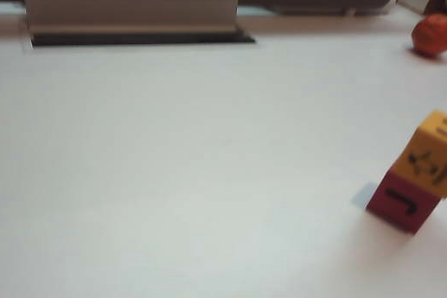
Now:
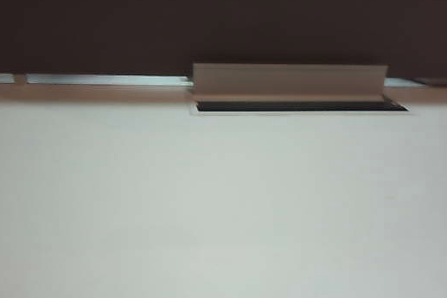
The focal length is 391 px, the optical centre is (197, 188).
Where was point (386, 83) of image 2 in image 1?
[239, 12]
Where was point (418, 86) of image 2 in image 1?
[269, 15]
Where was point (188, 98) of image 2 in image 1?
[22, 29]
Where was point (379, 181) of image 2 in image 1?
[222, 124]
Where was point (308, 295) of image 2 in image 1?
[141, 258]
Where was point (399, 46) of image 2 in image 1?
out of view
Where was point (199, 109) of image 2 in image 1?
[34, 44]
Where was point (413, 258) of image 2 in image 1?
[243, 203]
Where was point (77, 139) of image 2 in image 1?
out of view
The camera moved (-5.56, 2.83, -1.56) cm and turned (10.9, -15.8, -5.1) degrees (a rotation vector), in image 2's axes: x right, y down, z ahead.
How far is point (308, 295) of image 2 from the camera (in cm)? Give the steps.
Match in image 1: (141, 258)
Lens distortion: small
Corrected for the turn = (141, 258) rotated by (-10.9, 15.8, 5.1) degrees = (240, 338)
Disparity in x = 240 - 308 = -68 px
Pixels from centre = 240 - 197 = 43 px
Depth = (focal length * move right - pixels from centre * move ahead) / disparity = (391 * (-5.56) - 43 * (-1.56)) / (-68) = (-2173.96 - (-67.08)) / (-68) = -2106.88 / (-68) = 31.0 cm
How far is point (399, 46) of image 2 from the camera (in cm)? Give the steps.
Match in image 1: out of view, so can't triangulate
Depth by eye ≈ 75.9 cm
